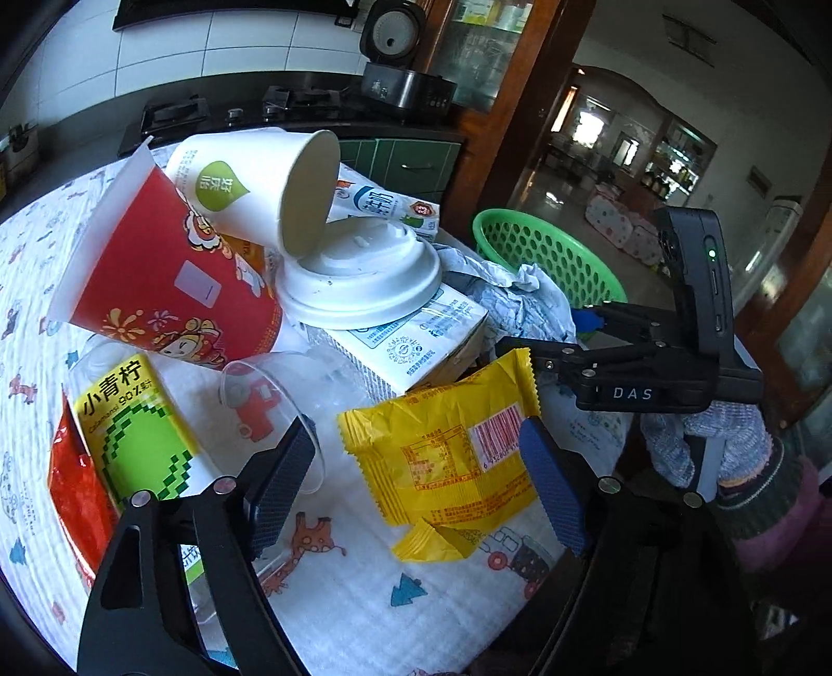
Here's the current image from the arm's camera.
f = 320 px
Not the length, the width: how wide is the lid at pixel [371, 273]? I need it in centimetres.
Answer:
about 8.8 cm
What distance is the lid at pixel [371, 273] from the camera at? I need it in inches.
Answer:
about 5.8 in
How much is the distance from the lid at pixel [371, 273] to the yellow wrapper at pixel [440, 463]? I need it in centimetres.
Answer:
about 9.0 cm
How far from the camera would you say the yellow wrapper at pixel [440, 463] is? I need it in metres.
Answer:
about 0.121 m
